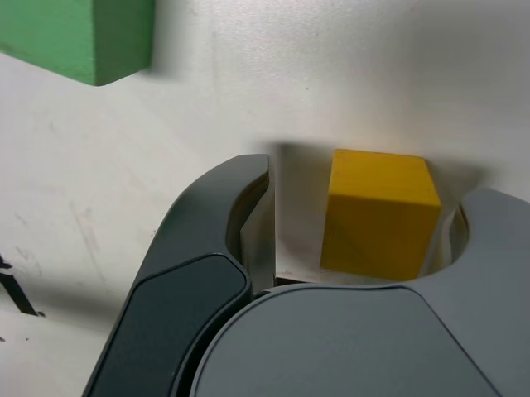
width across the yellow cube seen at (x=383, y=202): 3.7 centimeters
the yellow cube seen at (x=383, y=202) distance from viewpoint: 11.0 centimeters
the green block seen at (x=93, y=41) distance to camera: 11.1 centimeters
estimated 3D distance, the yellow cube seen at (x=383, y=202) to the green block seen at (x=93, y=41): 11.4 centimeters
